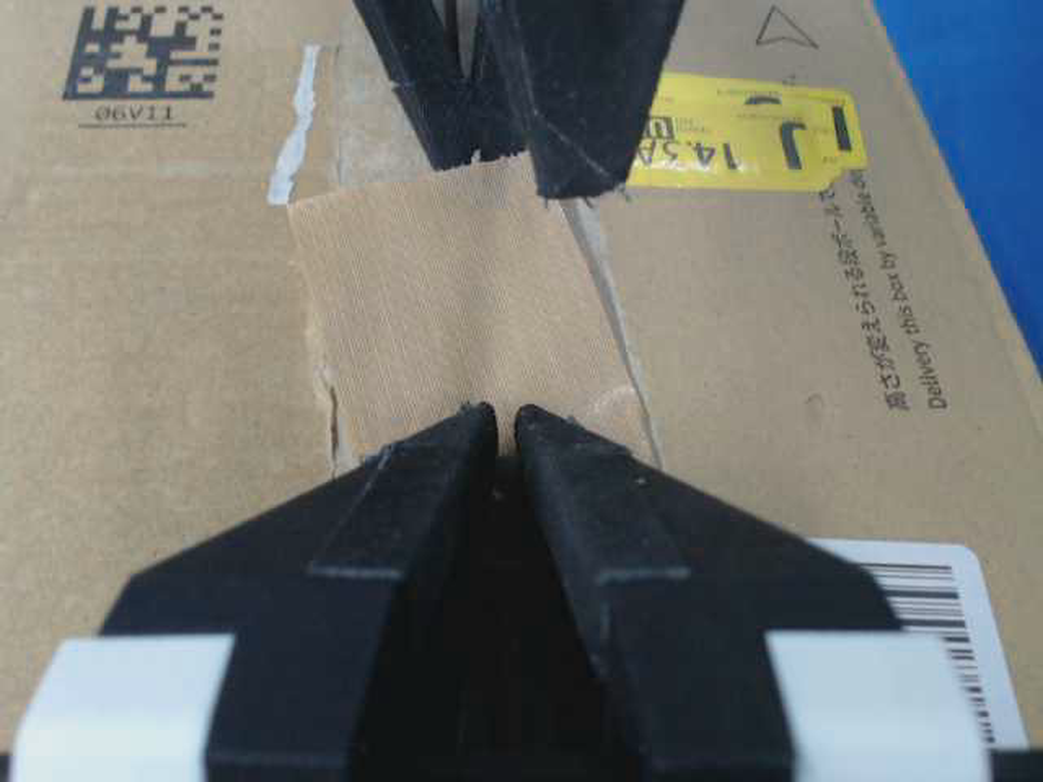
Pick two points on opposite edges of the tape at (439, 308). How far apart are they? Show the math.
Physical span ~ 5.0 cm
Edge pixels: (325, 362), (600, 299)
Apparent span = sqrt((600 - 325)**2 + (362 - 299)**2) = 282 px
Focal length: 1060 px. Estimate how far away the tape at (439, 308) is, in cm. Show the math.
Distance from the camera = focal length * physical span / apparent span = 1060 * 5.0 / 282 = 18.8 cm
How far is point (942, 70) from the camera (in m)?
0.407
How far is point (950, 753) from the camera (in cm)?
6.4
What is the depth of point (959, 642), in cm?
16.1
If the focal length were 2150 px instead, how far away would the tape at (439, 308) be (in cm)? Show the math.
Distance from the camera = focal length * physical span / apparent span = 2150 * 5.0 / 282 = 38.1 cm
